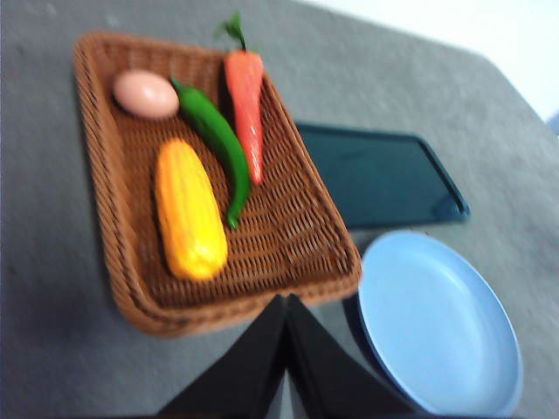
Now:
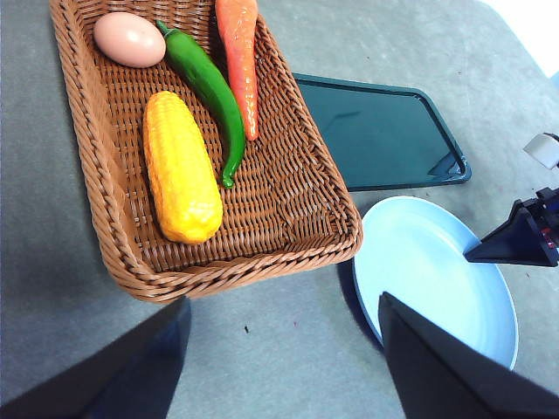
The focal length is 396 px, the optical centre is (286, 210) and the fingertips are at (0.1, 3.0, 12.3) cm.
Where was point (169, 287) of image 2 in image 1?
[174, 323]
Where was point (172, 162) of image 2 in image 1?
[181, 206]
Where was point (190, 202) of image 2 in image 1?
[197, 242]
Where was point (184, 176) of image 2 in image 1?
[192, 218]
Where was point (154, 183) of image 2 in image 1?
[163, 225]
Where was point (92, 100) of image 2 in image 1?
[109, 150]
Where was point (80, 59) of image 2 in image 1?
[100, 114]
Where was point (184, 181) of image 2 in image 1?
[192, 223]
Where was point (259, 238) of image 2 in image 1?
[262, 276]
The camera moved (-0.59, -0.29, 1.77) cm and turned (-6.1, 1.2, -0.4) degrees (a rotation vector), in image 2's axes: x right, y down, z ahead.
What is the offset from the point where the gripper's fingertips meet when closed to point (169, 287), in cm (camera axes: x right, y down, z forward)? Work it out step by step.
In image 1: (174, 323)
Lens distortion: small
Corrected for the turn = (174, 323) rotated by (6.1, -1.2, 0.4) degrees = (167, 278)
Disparity in y = 278 - 287 = -9 px, too small to triangulate
Estimated depth ≈ 23.6 cm
Right of the camera = (x - centre x) · depth / focal length = (169 - 286) · 23.6 / 396 = -7.0 cm
Down from the camera = (y - centre y) · depth / focal length = (287 - 210) · 23.6 / 396 = 4.6 cm
Offset = (right, down, depth) - fingertips = (-7.0, 4.6, 23.6) - (0.1, 3.0, 12.3) = (-7.1, 1.6, 11.3) cm
Would the fingertips close on that exact spot? no
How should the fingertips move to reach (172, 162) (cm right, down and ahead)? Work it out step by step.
In image 1: (181, 206)
Lens distortion: small
Corrected for the turn = (181, 206) rotated by (6.1, -1.2, 0.4) degrees = (171, 163)
Disparity in x = 171 - 172 = -1 px, too small to triangulate
Estimated depth ≈ 29.0 cm
Right of the camera = (x - centre x) · depth / focal length = (172 - 286) · 29.0 / 396 = -8.3 cm
Down from the camera = (y - centre y) · depth / focal length = (162 - 210) · 29.0 / 396 = -3.5 cm
Offset = (right, down, depth) - fingertips = (-8.3, -3.5, 29.0) - (0.1, 3.0, 12.3) = (-8.4, -6.5, 16.7) cm
Would the fingertips close on that exact spot? no
